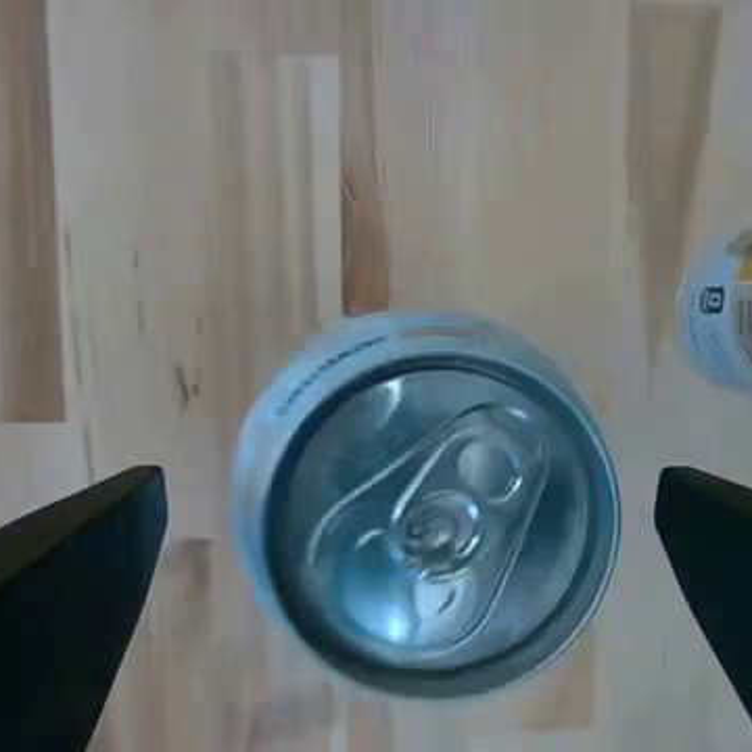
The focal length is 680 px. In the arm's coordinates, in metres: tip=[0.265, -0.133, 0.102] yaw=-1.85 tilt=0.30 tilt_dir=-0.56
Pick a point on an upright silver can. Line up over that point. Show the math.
Upright silver can: pixel (425, 523)
Going straight down, the gripper lands at: (422, 499)
Error right in the image ~ -0.002 m
Error up in the image ~ -0.002 m
Image right, in the arm's axes = (cos(yaw), sin(yaw)) = (cos(-1.85), sin(-1.85)) = (-0.276, -0.961)
Image up, in the arm's axes = (-sin(yaw), cos(yaw)) = (0.961, -0.276)
Move = error right * image right + error up * image up = -0.002 * (-0.276, -0.961) + (-0.002) * (0.961, -0.276) = (-0.001, 0.002) m
New position = tip + move = (0.265, -0.133) + (-0.001, 0.002) = (0.264, -0.131) m
Length of the move = sqrt((-0.001)**2 + 0.002**2) = 0.002 m
Lined up already (within 0.02 m)? 0.002 < 0.02, so yes
